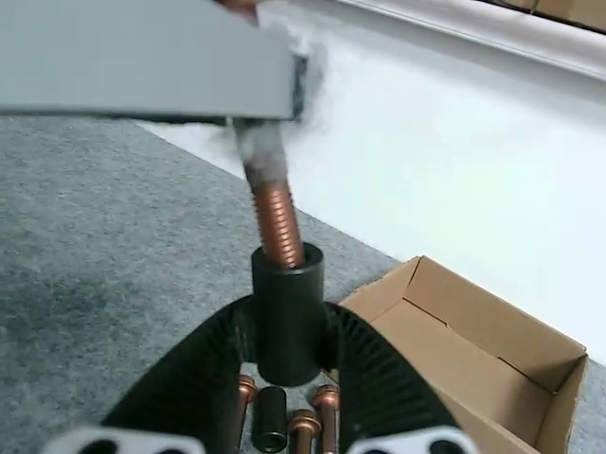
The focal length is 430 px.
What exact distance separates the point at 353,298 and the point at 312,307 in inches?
7.92

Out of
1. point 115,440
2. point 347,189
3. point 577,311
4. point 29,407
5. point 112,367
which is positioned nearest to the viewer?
point 115,440

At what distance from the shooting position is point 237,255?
39.7 centimetres

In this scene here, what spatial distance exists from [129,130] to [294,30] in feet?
0.92

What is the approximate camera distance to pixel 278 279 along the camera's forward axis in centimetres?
9.9

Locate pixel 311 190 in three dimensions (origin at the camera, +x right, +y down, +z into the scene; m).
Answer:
(-0.004, -0.045, 0.524)

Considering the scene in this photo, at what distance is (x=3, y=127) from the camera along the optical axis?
498 mm

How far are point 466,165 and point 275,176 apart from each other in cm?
37.7

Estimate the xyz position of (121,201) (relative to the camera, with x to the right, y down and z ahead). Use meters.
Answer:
(-0.192, -0.025, 0.425)

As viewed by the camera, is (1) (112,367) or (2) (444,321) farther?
(2) (444,321)

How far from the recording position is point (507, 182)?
1.395ft

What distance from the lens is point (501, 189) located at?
429mm

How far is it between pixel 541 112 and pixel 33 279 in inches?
17.50

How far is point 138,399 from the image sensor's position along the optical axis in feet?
0.26

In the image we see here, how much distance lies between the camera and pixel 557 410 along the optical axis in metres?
0.31

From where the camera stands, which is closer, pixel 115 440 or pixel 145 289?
pixel 115 440

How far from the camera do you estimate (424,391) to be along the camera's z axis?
0.09 metres

